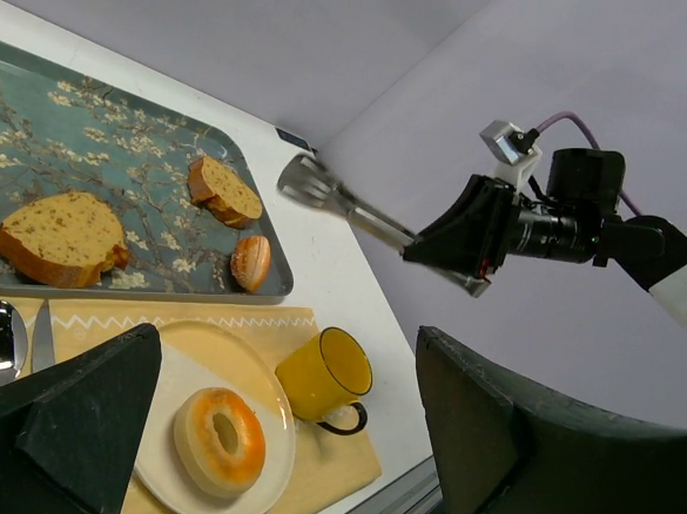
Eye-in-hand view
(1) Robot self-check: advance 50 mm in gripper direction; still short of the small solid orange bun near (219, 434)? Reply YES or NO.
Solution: YES
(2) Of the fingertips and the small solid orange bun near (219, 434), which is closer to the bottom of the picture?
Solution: the small solid orange bun near (219, 434)
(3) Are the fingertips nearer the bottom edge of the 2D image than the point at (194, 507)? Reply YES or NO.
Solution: NO
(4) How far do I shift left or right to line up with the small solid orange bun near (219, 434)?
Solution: left 7.0 cm
